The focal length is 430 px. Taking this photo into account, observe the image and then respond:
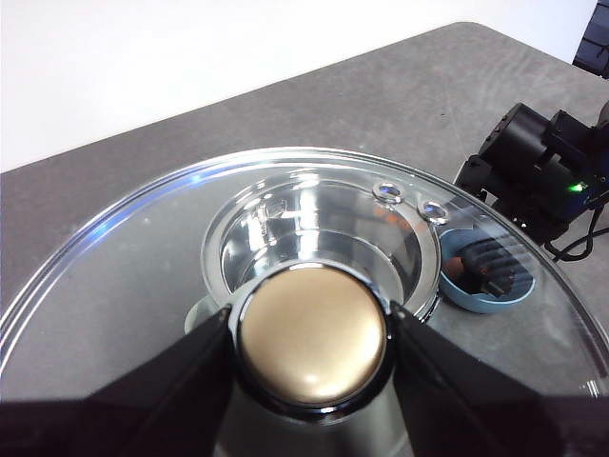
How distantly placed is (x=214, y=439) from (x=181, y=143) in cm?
73.9

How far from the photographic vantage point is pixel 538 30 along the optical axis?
1.29 m

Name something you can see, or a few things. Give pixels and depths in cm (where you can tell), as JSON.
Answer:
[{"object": "open steamer", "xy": [314, 229]}, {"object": "plate", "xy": [486, 275]}, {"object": "lid", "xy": [114, 268]}, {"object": "round knob", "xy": [312, 343], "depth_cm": 10.3}]

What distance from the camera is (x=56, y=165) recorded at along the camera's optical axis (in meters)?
0.75

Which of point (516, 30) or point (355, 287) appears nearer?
point (355, 287)

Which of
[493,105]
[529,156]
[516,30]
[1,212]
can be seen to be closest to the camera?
[529,156]

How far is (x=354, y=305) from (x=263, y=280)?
0.98 inches

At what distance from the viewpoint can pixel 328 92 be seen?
884 mm

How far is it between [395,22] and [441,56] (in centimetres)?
13.3

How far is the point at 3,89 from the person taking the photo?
65.4 centimetres

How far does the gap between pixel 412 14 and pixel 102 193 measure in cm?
78.7

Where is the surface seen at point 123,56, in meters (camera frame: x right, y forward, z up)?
(-0.313, 0.722, 0.287)

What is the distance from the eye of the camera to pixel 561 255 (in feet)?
1.88

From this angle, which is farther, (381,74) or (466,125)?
(381,74)

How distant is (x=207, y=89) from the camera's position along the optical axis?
0.85 m

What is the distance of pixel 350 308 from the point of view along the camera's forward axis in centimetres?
10.9

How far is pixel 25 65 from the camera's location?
0.65 metres

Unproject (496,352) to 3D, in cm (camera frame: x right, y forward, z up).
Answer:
(21.1, 49.6, -14.1)
